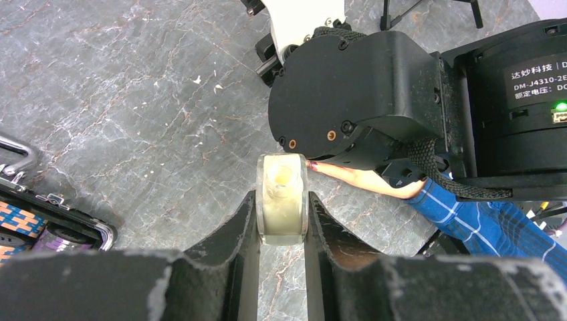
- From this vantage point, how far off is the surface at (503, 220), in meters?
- Estimated at 0.393 meters.
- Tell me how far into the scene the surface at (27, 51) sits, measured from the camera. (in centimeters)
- Somewhere near 29.5 centimeters.
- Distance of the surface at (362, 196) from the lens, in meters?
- 0.381 meters.
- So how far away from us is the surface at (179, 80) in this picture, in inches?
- The camera is 13.2 inches from the surface at (179, 80).
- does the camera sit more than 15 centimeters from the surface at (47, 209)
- Yep.
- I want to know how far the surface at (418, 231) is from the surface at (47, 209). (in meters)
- That's roughly 0.423 meters.
